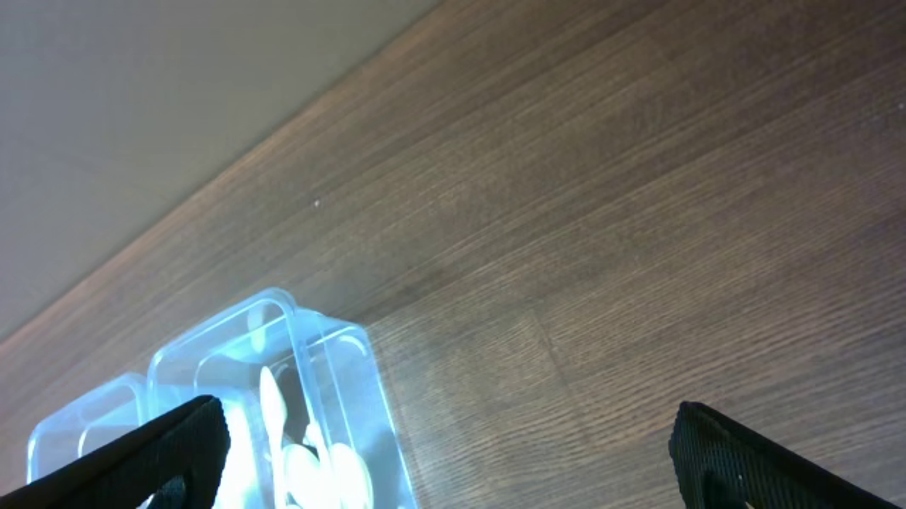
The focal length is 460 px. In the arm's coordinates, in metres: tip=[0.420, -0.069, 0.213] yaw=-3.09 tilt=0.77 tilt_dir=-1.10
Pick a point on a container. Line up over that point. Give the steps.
Container: at (108, 412)
Spot straight below the gripper: (577, 391)
Offset right in the picture ≈ -0.349 m
Offset up in the picture ≈ -0.022 m
Picture right, in the arm's axes = (cos(yaw), sin(yaw)) = (cos(-3.09), sin(-3.09)) = (-0.999, -0.052)
Picture up, in the arm's axes = (-sin(yaw), cos(yaw)) = (0.052, -0.999)
Move = offset right × picture right + offset up × picture up = -0.349 × (-0.999, -0.052) + (-0.022) × (0.052, -0.999) = (0.348, 0.040) m
Target = tip + move = (0.420, -0.069) + (0.348, 0.040) = (0.768, -0.029) m
Distance to move = √(0.348² + 0.040²) = 0.350 m
Lined up before moving (within 0.02 m)? 0.350 ≥ 0.02, so no
